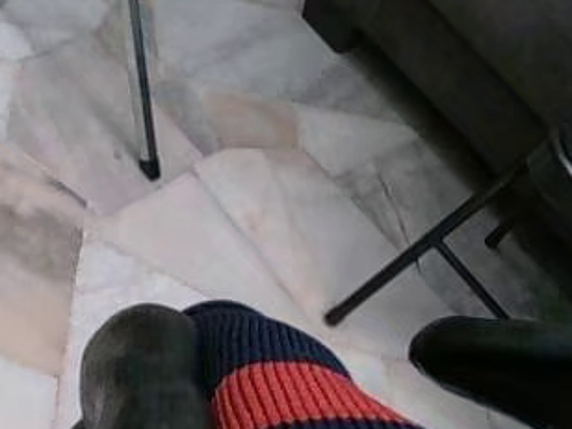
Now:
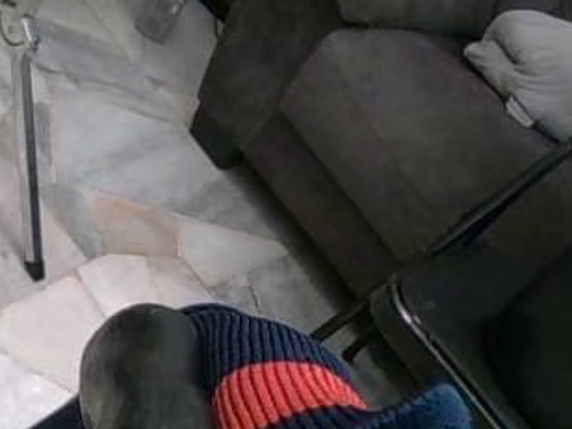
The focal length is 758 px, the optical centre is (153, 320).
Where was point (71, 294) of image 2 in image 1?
[189, 191]
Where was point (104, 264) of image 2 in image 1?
[221, 160]
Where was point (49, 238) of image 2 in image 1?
[162, 136]
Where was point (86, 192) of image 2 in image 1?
[196, 87]
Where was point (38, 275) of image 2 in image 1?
[153, 174]
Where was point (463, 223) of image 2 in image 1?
out of view
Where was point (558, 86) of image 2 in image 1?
out of view
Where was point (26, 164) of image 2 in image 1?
[135, 59]
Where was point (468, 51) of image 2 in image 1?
out of view
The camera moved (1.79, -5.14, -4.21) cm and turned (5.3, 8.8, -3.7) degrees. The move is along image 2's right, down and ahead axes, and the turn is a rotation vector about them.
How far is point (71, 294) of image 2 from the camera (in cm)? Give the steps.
Match in image 1: (189, 191)
Lens distortion: small
Without the rotation = (189, 191) rotated by (-5.3, -8.8, 3.7) degrees = (78, 261)
Parallax in y = 261 - 294 = -33 px
Pixels from centre = 261 - 320 = -59 px
Depth = (focal length * move down - pixels from centre * move ahead) / parallax = (758 * (-5.14) - (-59) * (-4.21)) / (-33) = (-3896.12 - 248.39) / (-33) = -4144.51 / (-33) = 125.6 cm
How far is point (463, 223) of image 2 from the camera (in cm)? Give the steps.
Match in image 1: out of view, so can't triangulate
Estimated depth ~ 106.0 cm
